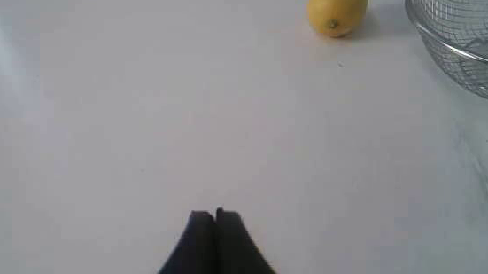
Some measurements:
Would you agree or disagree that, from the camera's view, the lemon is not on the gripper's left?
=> agree
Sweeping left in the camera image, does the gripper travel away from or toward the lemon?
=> away from
